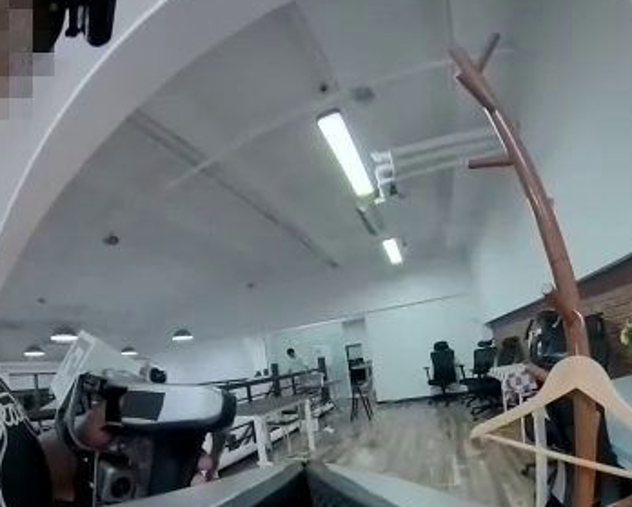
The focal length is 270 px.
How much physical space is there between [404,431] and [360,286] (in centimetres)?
329.0

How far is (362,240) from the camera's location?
5.33 metres

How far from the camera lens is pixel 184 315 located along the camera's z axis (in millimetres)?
5879

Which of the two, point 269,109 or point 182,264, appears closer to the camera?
point 269,109

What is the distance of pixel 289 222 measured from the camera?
438.5 cm

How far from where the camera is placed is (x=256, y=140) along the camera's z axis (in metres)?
2.88

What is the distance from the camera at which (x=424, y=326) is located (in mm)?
5285

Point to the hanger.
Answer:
(602, 397)

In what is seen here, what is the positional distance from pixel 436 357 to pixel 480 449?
2968 mm

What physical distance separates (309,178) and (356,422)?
3.87 metres

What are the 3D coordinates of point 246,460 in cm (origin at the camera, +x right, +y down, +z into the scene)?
(-89.7, 254.8, 272.7)

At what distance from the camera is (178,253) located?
4.40 m

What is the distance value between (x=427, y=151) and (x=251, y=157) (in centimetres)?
182.3

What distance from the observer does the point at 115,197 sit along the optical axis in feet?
9.73

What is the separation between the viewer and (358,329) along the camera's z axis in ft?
18.67

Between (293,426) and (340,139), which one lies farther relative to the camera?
(293,426)

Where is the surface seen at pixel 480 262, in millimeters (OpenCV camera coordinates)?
(2826, 48, 4410)

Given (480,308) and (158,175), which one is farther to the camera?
(480,308)

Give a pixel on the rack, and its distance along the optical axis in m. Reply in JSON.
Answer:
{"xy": [547, 238], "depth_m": 0.362}
